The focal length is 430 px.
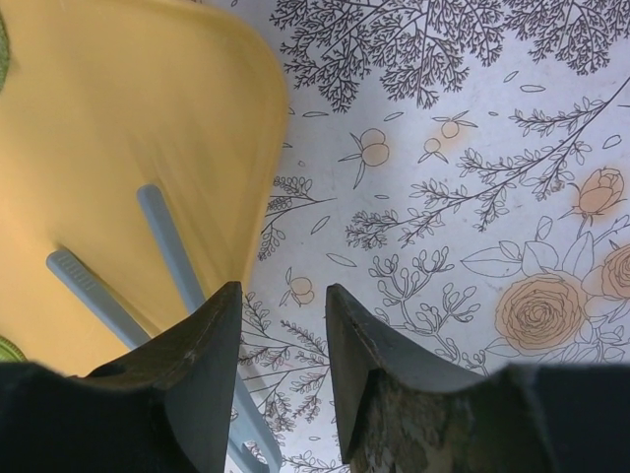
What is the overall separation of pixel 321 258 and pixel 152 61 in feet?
0.347

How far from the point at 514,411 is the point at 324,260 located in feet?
0.511

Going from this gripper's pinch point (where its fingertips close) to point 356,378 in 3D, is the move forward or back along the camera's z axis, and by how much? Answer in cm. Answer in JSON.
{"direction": "back", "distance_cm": 6.1}

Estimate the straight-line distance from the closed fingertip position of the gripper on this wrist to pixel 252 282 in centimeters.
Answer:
4.7

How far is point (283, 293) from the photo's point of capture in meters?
0.194

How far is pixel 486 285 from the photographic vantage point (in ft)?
0.633

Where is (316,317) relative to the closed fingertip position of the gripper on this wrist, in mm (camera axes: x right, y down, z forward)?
(12, 18, 49)

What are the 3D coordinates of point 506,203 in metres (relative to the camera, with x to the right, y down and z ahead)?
(0.079, -0.014, 0.182)

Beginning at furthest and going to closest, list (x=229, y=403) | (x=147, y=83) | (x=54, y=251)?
(x=54, y=251) > (x=147, y=83) > (x=229, y=403)

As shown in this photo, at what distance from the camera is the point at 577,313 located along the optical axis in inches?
7.76

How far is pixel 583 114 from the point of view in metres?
0.172

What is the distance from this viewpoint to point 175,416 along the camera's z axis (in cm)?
6.0

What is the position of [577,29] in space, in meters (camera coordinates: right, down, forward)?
(0.096, -0.076, 0.162)

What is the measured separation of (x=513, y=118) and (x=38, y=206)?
202 millimetres

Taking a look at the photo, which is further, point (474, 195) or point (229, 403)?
point (474, 195)

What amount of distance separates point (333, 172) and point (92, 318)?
0.132m

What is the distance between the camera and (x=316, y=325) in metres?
0.199

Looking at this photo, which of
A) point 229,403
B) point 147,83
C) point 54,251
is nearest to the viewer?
point 229,403

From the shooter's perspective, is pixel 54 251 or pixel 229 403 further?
pixel 54 251

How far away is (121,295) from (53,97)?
89mm

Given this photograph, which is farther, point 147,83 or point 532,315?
point 532,315

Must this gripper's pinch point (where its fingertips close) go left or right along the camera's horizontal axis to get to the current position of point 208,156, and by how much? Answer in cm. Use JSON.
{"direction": "left", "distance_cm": 3.3}

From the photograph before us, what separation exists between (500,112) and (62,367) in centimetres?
23.1

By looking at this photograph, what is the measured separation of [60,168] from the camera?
0.571ft

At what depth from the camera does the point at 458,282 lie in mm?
192

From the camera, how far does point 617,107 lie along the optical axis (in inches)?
6.73

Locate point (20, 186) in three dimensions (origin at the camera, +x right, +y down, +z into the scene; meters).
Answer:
(-0.129, -0.022, 0.176)
